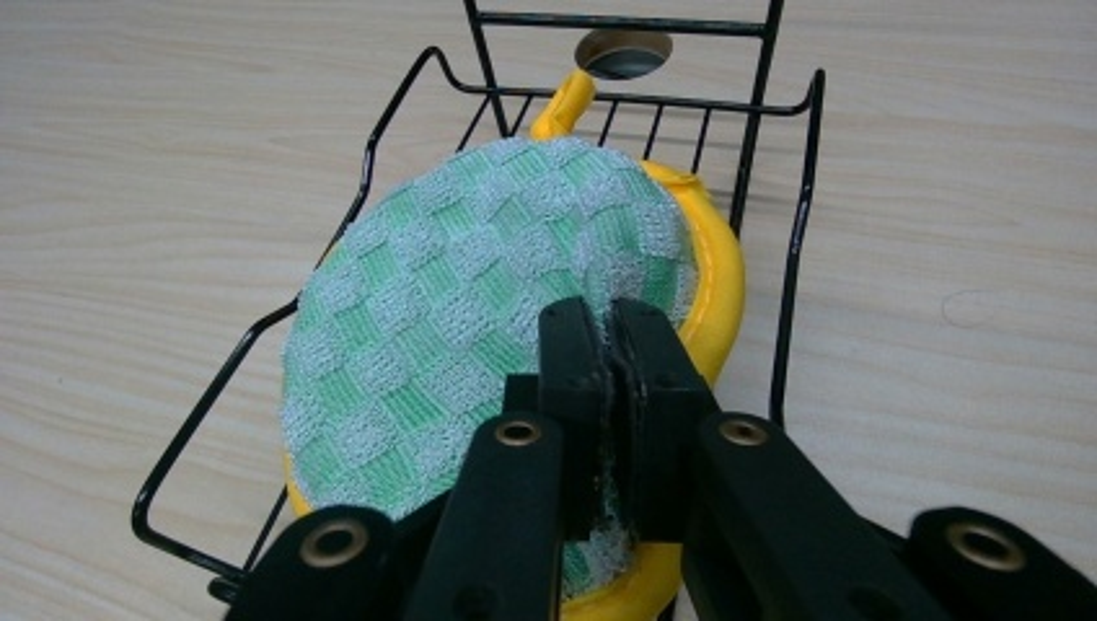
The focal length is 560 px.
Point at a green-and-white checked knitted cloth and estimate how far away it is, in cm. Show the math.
Pixel: (539, 223)
Opposite edges: (284, 438), (647, 176)
Size in the image = √((647 - 284)² + (438 - 176)²) = 448 px
Real size ≈ 9.6 cm
Depth = focal length × real size / size in the image = 560 × 9.6 / 448 = 12.0 cm
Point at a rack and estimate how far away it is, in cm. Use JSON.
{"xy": [749, 29], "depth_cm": 18.1}
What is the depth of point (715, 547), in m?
0.071
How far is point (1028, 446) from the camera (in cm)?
16.2
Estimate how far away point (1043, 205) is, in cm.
20.2
